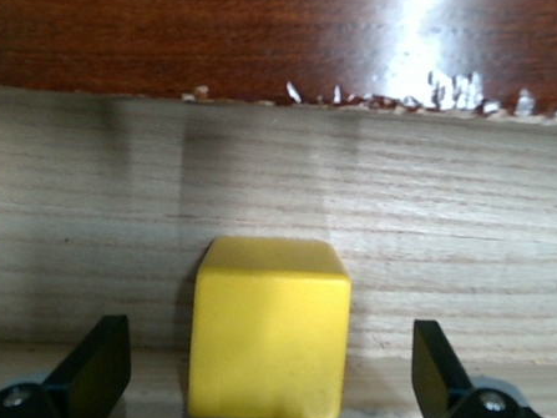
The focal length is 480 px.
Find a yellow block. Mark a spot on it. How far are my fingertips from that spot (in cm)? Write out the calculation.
Where the fingertips would meet: pixel (275, 331), depth ~ 16.4 cm
Yellow block: pixel (272, 302), depth ~ 15.2 cm
Forward = object depth - fingertip depth = 15.2 - 16.4 = -1.2 cm
Right of the fingertips ~ 0.0 cm
Down from the fingertips ~ -1.3 cm
Straight-line distance = sqrt(forward**2 + right**2 + down**2) = sqrt((-1.2)**2 + 0.0**2 + (-1.3)**2) = 1.8 cm
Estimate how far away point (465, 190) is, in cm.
20.4
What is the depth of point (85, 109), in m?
0.192
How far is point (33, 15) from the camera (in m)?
0.108
